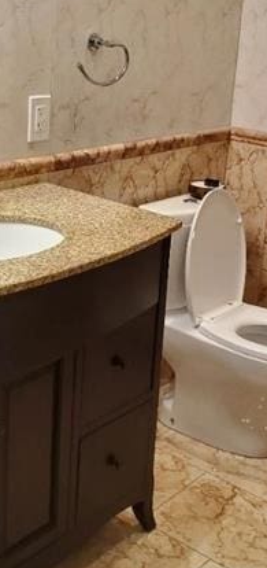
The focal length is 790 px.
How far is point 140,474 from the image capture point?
2030 mm

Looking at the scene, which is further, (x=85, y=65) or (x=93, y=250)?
(x=85, y=65)

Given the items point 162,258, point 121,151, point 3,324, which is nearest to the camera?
point 3,324

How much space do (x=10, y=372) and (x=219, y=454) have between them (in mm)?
1183

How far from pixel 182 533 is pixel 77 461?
0.51 meters

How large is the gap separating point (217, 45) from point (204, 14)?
0.14 m

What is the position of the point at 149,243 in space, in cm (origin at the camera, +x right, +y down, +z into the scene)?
(4, -9, 172)

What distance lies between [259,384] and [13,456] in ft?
3.00

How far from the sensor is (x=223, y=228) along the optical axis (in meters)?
2.50

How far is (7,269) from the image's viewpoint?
1.46 metres

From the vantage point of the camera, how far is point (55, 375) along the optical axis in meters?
1.64

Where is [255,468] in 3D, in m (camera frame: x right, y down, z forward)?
(0.37, 0.56, 2.45)

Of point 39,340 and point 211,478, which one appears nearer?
point 39,340

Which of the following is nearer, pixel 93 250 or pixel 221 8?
pixel 93 250

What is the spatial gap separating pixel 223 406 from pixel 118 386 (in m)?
0.70

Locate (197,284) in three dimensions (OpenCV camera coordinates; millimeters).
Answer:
(199, 1, 2433)

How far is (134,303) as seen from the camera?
1.77 meters

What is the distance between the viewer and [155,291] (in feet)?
6.06

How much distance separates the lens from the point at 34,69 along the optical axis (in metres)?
1.98

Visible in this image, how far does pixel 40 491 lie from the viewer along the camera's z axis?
5.65ft

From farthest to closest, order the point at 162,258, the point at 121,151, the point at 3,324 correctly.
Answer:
1. the point at 121,151
2. the point at 162,258
3. the point at 3,324

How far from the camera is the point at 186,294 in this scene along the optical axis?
2407 millimetres

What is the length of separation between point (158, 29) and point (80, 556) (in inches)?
58.6
